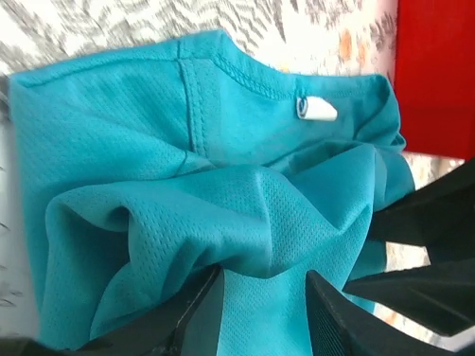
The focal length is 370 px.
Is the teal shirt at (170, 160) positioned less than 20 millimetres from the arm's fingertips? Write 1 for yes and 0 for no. 0
